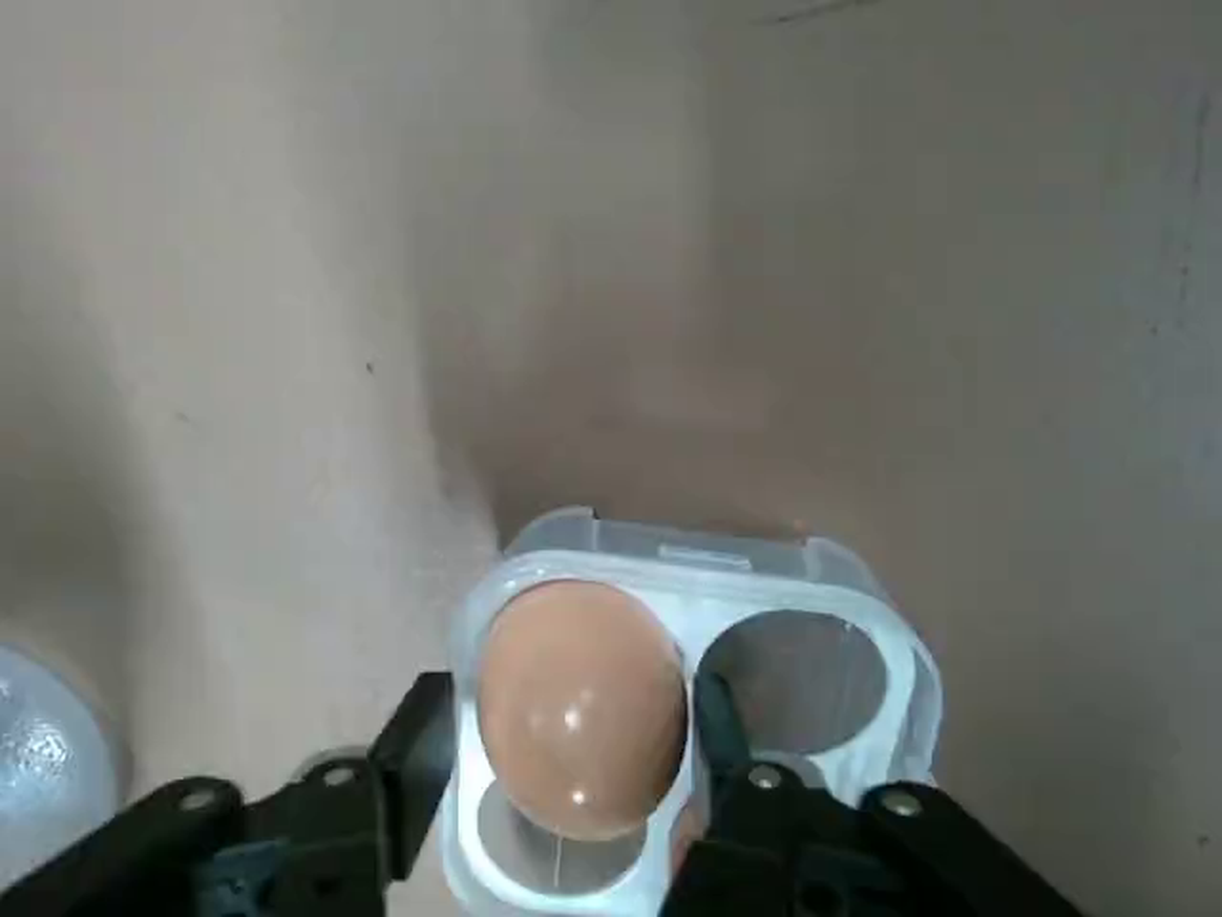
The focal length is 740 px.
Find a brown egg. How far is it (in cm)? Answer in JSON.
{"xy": [579, 703], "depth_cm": 13.4}
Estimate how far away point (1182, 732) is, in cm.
18.7
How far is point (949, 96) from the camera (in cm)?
15.1
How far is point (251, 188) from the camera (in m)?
0.17
